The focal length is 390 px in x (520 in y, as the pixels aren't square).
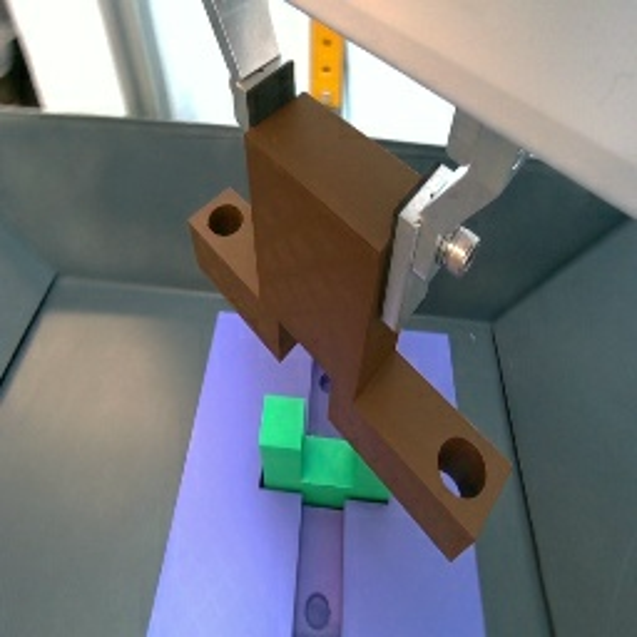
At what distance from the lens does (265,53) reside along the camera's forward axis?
12.9 centimetres

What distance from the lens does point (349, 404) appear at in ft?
0.541

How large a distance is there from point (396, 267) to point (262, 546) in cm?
22.9

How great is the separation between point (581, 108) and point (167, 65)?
46.8 centimetres

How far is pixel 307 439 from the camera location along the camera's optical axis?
1.043 ft

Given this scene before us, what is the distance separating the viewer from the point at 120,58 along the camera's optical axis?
401 mm

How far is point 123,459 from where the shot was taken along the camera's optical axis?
371 mm

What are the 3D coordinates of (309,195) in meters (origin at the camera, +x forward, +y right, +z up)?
(0.119, -0.001, 0.028)

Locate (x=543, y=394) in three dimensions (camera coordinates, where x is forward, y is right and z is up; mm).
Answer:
(378, 228, -56)

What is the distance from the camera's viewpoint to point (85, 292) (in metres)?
0.467

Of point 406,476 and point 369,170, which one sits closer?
point 369,170

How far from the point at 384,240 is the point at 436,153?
30.2 centimetres

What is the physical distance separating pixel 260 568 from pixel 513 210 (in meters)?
0.344

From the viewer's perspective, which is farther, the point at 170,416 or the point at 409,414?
the point at 170,416

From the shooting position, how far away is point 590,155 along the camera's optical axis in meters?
0.062

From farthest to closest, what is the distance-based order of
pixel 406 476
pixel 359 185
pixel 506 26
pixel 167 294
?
pixel 167 294, pixel 406 476, pixel 359 185, pixel 506 26

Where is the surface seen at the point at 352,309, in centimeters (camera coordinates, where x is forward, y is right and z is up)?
(13.1, 1.4, 0.2)

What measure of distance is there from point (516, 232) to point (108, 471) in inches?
17.45

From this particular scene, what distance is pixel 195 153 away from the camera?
1.269 ft

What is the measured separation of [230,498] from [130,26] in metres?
0.358

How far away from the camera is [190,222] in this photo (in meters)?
0.208

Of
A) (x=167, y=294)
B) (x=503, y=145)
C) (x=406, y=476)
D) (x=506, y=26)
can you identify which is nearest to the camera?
(x=506, y=26)

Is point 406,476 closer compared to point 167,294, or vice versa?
point 406,476
